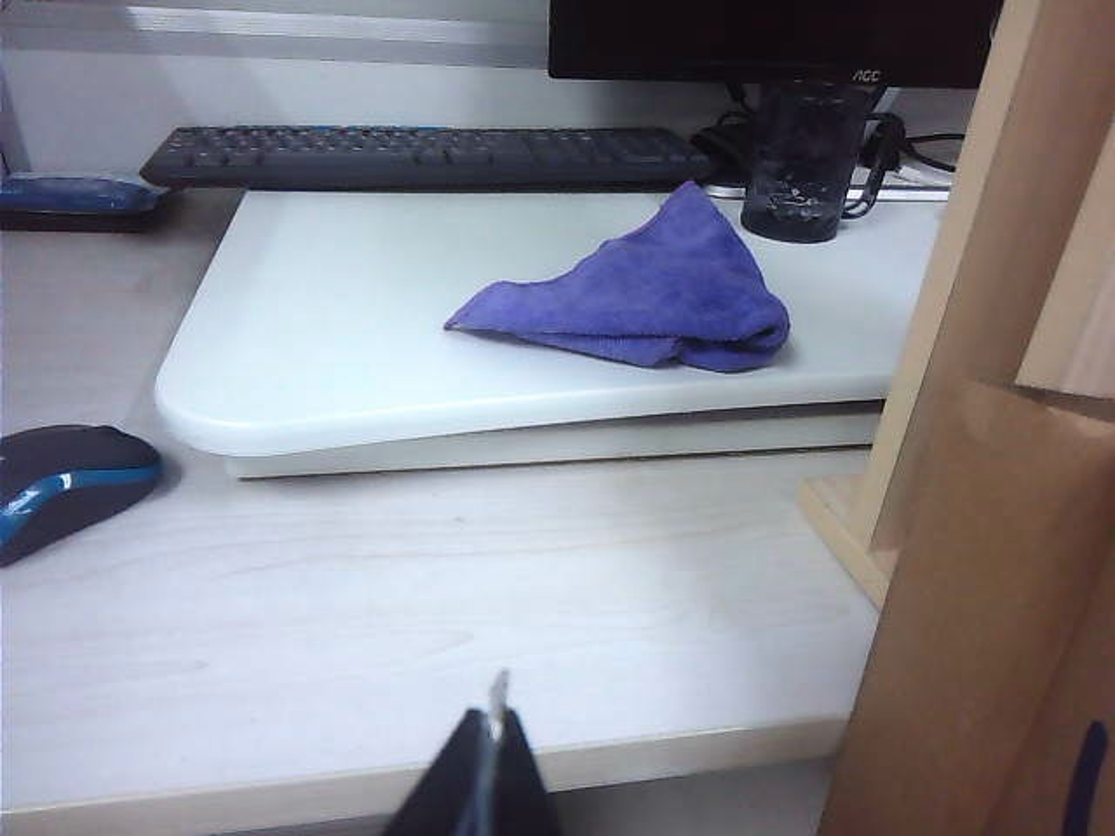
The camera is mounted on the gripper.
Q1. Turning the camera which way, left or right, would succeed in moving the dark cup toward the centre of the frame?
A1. right

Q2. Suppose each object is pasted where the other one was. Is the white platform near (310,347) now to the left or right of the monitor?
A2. right

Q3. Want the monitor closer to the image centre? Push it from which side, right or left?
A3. right

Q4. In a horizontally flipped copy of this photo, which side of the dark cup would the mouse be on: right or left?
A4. right

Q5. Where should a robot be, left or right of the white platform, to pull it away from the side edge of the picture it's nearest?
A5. right

